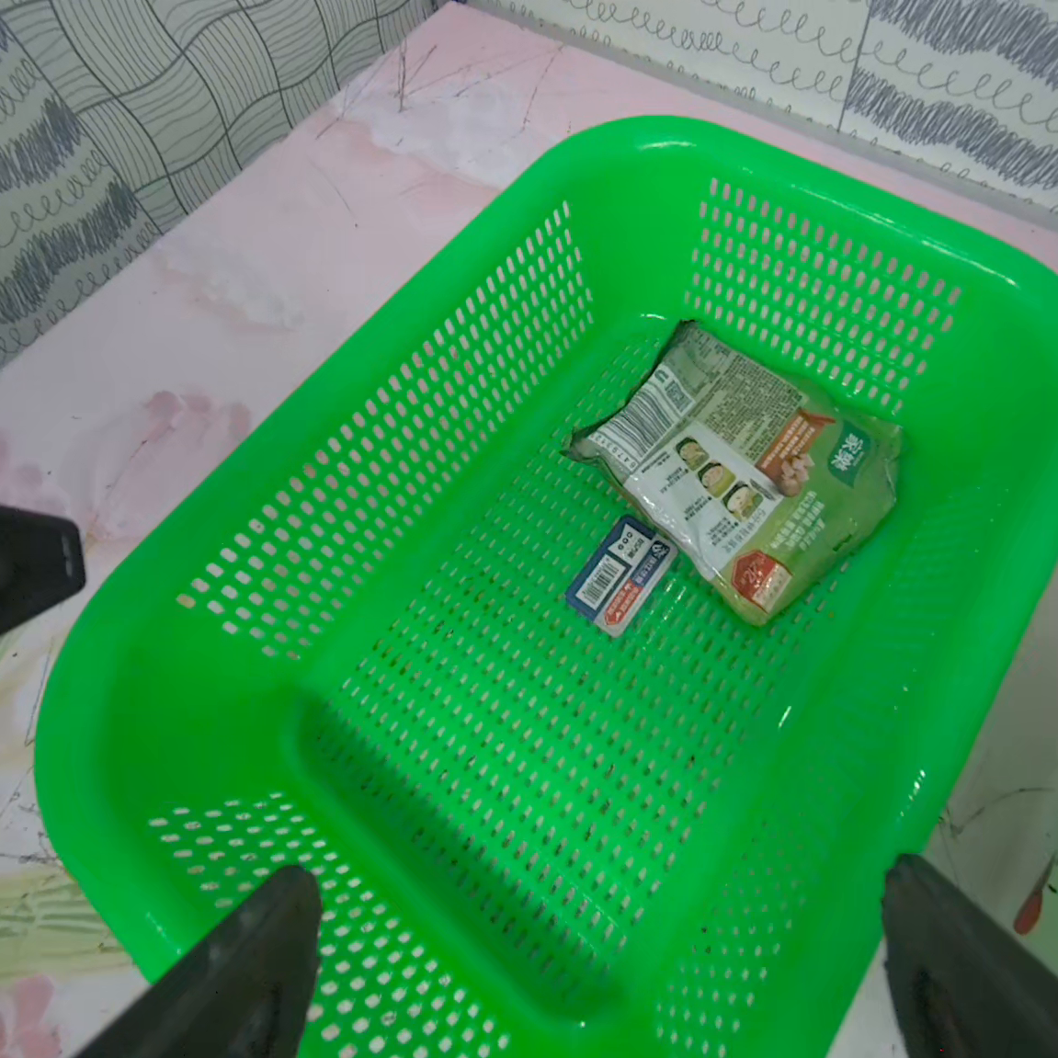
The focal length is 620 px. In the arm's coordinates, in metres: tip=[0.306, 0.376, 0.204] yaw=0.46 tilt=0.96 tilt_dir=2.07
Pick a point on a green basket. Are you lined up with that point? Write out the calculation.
Green basket: pixel (597, 829)
Going straight down, the gripper lands at: (617, 895)
Offset right in the picture: about -0.009 m
Offset up in the picture: about 0.023 m
Picture right, in the arm's axes = (cos(yaw), sin(yaw)) = (cos(0.46), sin(0.46)) = (0.896, 0.444)
Picture up, in the arm's axes = (-sin(yaw), cos(yaw)) = (-0.444, 0.896)
Move = offset right * picture right + offset up * picture up = -0.009 * (0.896, 0.444) + 0.023 * (-0.444, 0.896) = (-0.018, 0.017) m
New position = tip + move = (0.306, 0.376) + (-0.018, 0.017) = (0.288, 0.393) m
Distance to move = sqrt((-0.018)^2 + 0.017^2) = 0.025 m
Lined up (within 0.02 m)? 0.025 >= 0.02, so no
